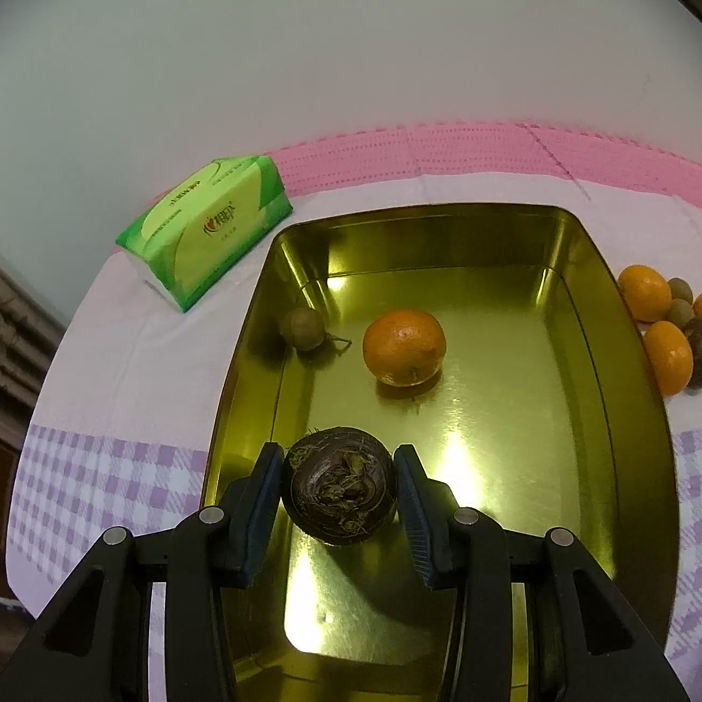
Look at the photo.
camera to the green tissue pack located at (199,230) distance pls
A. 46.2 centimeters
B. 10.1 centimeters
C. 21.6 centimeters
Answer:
C
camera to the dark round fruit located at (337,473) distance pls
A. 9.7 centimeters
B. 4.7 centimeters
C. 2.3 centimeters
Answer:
A
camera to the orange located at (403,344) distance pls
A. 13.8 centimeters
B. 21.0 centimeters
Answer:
A
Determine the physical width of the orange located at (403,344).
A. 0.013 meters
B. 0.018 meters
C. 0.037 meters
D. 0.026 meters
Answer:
C
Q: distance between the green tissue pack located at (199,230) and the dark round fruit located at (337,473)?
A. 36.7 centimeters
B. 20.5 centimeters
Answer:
B
